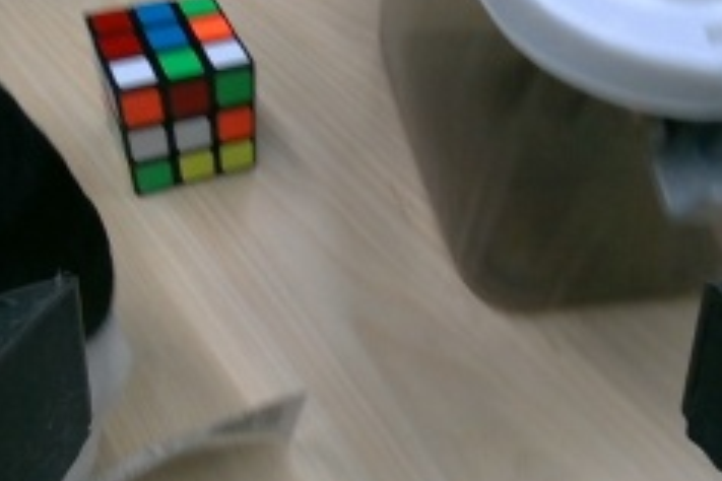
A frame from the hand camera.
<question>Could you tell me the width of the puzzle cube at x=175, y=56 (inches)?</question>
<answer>About 2.3 in, judging by the image.</answer>
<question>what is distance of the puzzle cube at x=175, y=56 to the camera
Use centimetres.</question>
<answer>Estimated at 25.8 cm.</answer>
